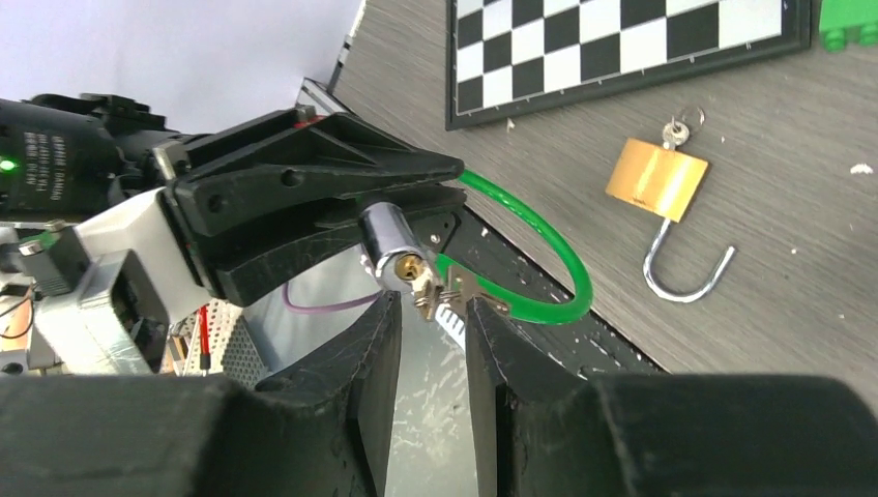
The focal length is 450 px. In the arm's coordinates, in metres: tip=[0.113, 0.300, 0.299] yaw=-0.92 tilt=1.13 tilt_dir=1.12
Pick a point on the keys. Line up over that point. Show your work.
Keys: at (447, 293)
Where the gripper would land: (443, 299)
Gap right in the picture ≈ -0.005 m
Gap up in the picture ≈ 0.002 m
Picture right, in the arm's axes = (cos(yaw), sin(yaw)) = (cos(-0.92), sin(-0.92)) = (0.606, -0.796)
Picture up, in the arm's axes = (-sin(yaw), cos(yaw)) = (0.796, 0.606)
Move = gap right × picture right + gap up × picture up = -0.005 × (0.606, -0.796) + 0.002 × (0.796, 0.606) = (-0.001, 0.005) m
Goal = tip + move = (0.113, 0.300) + (-0.001, 0.005) = (0.112, 0.305) m
Length of the move = √((-0.001)² + 0.005²) = 0.005 m
Lined up already (within 0.02 m)? 0.005 < 0.02, so yes
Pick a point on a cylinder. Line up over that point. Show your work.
Cylinder: at (391, 240)
Where the gripper would land: (443, 299)
Gap right in the picture ≈ -0.023 m
Gap up in the picture ≈ 0.021 m
Picture right, in the arm's axes = (cos(yaw), sin(yaw)) = (cos(-0.92), sin(-0.92)) = (0.606, -0.796)
Picture up, in the arm's axes = (-sin(yaw), cos(yaw)) = (0.796, 0.606)
Move = gap right × picture right + gap up × picture up = -0.023 × (0.606, -0.796) + 0.021 × (0.796, 0.606) = (0.003, 0.031) m
Goal = tip + move = (0.113, 0.300) + (0.003, 0.031) = (0.116, 0.331) m
Length of the move = √(0.003² + 0.031²) = 0.031 m
Lined up already (within 0.02 m)? 0.031 ≥ 0.02, so no
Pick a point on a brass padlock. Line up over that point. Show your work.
Brass padlock: at (655, 178)
Where the gripper would land: (443, 299)
Gap right in the picture ≈ -0.012 m, after correcting for the viewing angle (in raw pixels, the point is right of the landing spot)
Gap up in the picture ≈ 0.085 m
Picture right, in the arm's axes = (cos(yaw), sin(yaw)) = (cos(-0.92), sin(-0.92)) = (0.606, -0.796)
Picture up, in the arm's axes = (-sin(yaw), cos(yaw)) = (0.796, 0.606)
Move = gap right × picture right + gap up × picture up = -0.012 × (0.606, -0.796) + 0.085 × (0.796, 0.606) = (0.060, 0.061) m
Goal = tip + move = (0.113, 0.300) + (0.060, 0.061) = (0.173, 0.361) m
Length of the move = √(0.060² + 0.061²) = 0.086 m
Lined up already (within 0.02 m)? 0.086 ≥ 0.02, so no
